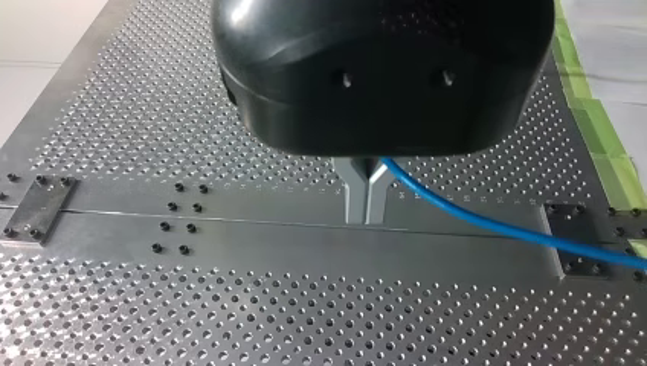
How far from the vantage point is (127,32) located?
0.800 m

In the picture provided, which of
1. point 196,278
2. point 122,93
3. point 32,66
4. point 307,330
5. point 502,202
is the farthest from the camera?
point 32,66

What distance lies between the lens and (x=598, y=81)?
0.730 m

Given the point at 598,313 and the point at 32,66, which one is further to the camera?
the point at 32,66

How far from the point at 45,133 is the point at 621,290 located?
2.421ft

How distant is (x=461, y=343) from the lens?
1.490ft

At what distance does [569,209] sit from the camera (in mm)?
557

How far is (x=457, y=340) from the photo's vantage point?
456 mm

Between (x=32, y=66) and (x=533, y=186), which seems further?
(x=32, y=66)

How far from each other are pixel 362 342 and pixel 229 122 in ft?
1.192

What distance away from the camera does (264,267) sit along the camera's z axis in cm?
50.6

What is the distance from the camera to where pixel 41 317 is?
1.530ft

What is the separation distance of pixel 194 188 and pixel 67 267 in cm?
16.2

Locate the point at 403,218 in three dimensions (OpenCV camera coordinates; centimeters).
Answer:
(8.9, 2.5, 55.1)

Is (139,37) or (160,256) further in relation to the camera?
(139,37)

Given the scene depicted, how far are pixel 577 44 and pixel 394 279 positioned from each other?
22.87 inches

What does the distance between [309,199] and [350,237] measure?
0.244 feet

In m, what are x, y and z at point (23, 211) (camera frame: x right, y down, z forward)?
(-0.358, 0.016, 0.546)

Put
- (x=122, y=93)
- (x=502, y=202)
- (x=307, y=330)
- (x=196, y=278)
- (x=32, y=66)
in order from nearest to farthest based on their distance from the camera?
(x=307, y=330) < (x=196, y=278) < (x=502, y=202) < (x=122, y=93) < (x=32, y=66)

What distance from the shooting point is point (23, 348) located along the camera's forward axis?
0.445 metres

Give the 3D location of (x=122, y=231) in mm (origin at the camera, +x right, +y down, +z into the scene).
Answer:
(-237, 39, 535)

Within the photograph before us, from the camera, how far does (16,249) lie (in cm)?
51.7

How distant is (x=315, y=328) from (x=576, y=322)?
10.36 inches
